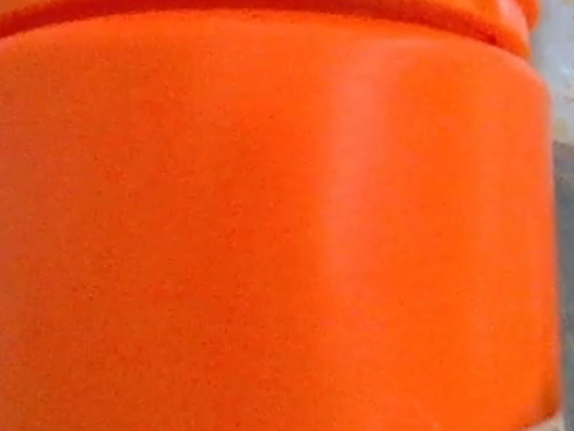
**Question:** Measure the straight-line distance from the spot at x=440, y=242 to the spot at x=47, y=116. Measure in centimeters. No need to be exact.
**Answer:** Just about 3 centimeters.

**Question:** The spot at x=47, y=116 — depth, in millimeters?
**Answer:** Depth: 52 millimeters.

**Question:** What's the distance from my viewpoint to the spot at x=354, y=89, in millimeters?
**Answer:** That's 50 millimeters.

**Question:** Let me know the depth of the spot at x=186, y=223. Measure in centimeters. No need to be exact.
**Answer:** Estimated at 5 centimeters.

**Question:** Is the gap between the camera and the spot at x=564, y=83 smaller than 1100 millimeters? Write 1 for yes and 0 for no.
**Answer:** 1

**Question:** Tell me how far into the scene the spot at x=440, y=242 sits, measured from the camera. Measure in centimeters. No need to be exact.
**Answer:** It's 5 centimeters away.

